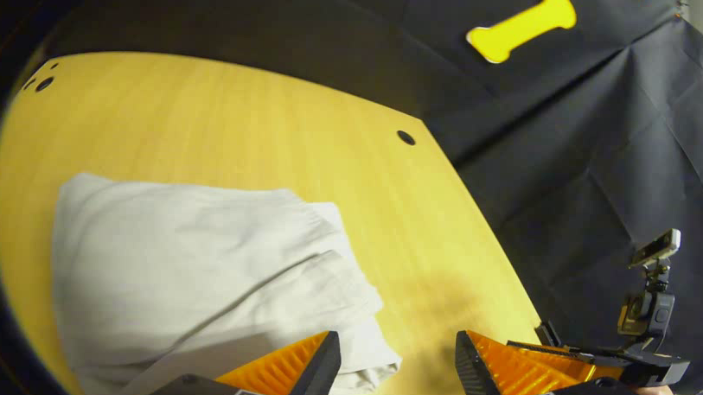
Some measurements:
What distance is the point at [185, 235] from the camera at?
[a] 0.214 meters
[b] 0.415 meters
[c] 0.110 meters
=> [a]
Distance, the point at [185, 235] to the point at [593, 234]?
[a] 1.017 meters
[b] 1.916 meters
=> [a]
Please report the distance between the lens and the point at [593, 234].
[a] 0.633 meters
[b] 3.065 meters
[c] 1.393 meters
[d] 6.743 meters
=> [a]
